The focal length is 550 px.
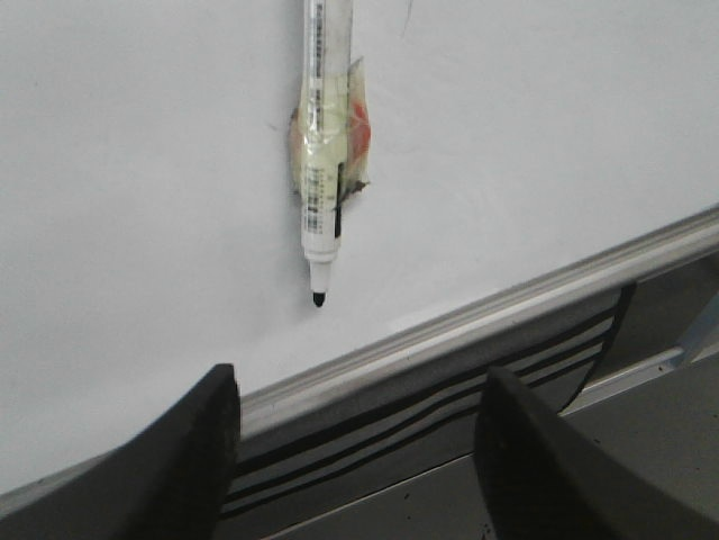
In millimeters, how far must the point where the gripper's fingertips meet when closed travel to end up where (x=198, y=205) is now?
118

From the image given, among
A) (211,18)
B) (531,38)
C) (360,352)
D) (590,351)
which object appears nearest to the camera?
(211,18)

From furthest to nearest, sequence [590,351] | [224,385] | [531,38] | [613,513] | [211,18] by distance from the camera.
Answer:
[590,351], [531,38], [211,18], [224,385], [613,513]

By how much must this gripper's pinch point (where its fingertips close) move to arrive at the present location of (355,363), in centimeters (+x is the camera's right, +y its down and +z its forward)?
(-0.2, 1.9, 13.1)

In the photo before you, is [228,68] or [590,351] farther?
[590,351]

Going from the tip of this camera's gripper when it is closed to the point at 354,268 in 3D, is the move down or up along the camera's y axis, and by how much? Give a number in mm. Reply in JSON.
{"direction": "up", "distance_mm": 24}

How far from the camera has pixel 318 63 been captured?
177mm

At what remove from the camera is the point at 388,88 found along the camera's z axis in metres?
0.207

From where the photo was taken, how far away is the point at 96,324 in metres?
0.214

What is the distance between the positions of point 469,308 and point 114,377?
0.152 meters

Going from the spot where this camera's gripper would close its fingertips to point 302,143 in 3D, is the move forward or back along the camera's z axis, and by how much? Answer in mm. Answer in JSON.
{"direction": "forward", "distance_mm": 70}

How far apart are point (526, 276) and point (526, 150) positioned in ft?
0.191

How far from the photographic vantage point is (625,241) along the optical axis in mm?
256

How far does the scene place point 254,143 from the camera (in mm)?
202

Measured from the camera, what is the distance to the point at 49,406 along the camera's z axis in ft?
0.728

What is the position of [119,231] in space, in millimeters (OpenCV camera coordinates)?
(-88, -6, 203)

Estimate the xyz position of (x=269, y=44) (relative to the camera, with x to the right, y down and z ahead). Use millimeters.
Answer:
(-31, -70, 192)

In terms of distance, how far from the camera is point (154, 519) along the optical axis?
6.8 centimetres

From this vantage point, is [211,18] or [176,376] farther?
[176,376]

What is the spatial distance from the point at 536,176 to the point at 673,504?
0.177 m

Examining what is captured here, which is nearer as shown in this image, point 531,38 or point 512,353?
point 531,38

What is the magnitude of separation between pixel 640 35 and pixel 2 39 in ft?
0.748

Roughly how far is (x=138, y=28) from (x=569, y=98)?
16.2cm

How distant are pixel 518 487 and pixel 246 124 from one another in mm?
152

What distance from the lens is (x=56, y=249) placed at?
0.201 meters

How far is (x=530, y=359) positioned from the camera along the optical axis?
1.303 feet

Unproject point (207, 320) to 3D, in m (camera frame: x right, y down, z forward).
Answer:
(-0.062, 0.029, 0.224)
